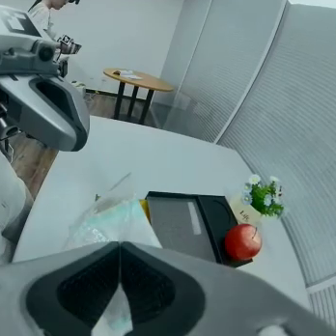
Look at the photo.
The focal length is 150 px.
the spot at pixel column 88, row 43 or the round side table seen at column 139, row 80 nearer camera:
round side table seen at column 139, row 80
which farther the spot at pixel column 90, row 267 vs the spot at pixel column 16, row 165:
spot at pixel column 16, row 165
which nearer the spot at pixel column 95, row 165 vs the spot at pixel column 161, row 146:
spot at pixel column 95, row 165
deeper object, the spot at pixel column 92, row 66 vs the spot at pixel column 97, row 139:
spot at pixel column 92, row 66
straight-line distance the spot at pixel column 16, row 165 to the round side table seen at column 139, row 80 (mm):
1707
